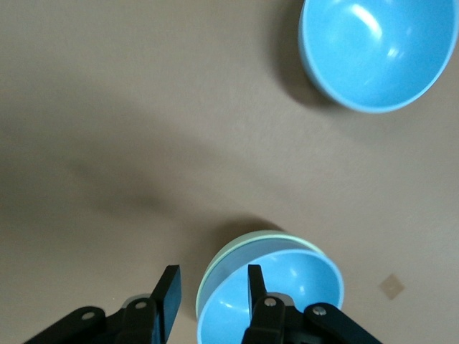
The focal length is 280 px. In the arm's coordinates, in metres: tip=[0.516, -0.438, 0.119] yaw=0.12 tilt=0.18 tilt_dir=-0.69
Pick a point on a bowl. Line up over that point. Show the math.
Bowl: pixel (371, 54)
Spot straight below the gripper: (205, 210)
Error right in the picture ≈ 0.166 m
Error up in the picture ≈ 0.149 m
Picture right, in the arm's axes = (cos(yaw), sin(yaw)) = (cos(0.12), sin(0.12)) = (0.993, 0.120)
Picture up, in the arm's axes = (-sin(yaw), cos(yaw)) = (-0.120, 0.993)
Move = error right * picture right + error up * picture up = 0.166 * (0.993, 0.120) + 0.149 * (-0.120, 0.993) = (0.147, 0.168) m
Target = tip + move = (0.516, -0.438) + (0.147, 0.168) = (0.663, -0.270) m
Distance to move = sqrt(0.147^2 + 0.168^2) = 0.223 m
Lined up to begin with (within 0.02 m)? 0.223 >= 0.02, so no
